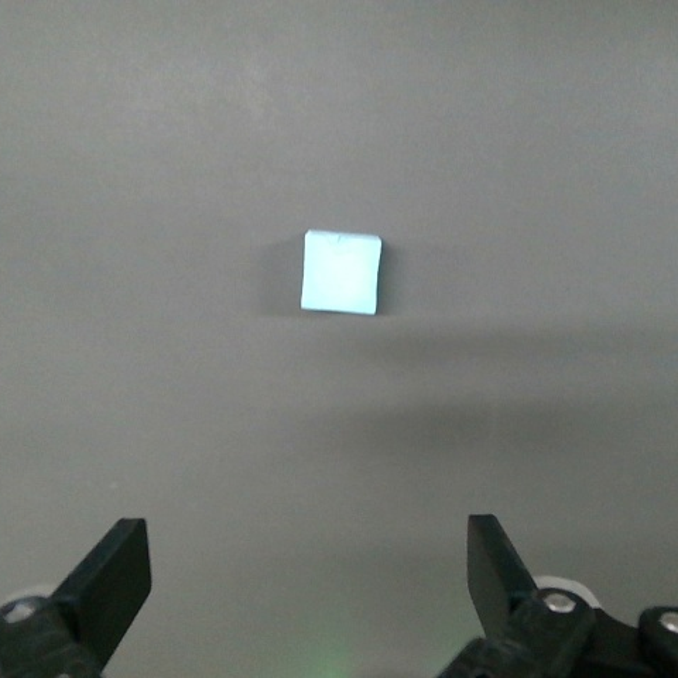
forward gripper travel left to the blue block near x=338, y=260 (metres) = 0.280
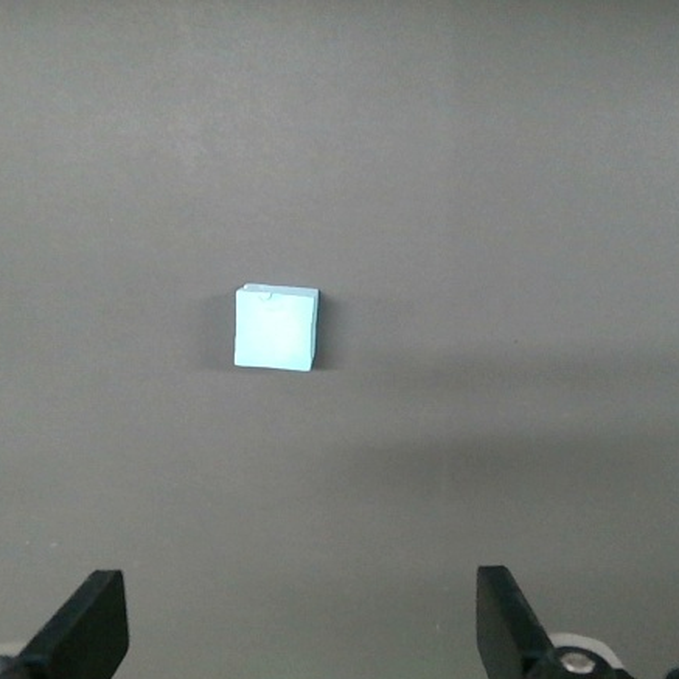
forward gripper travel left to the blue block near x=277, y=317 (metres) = 0.314
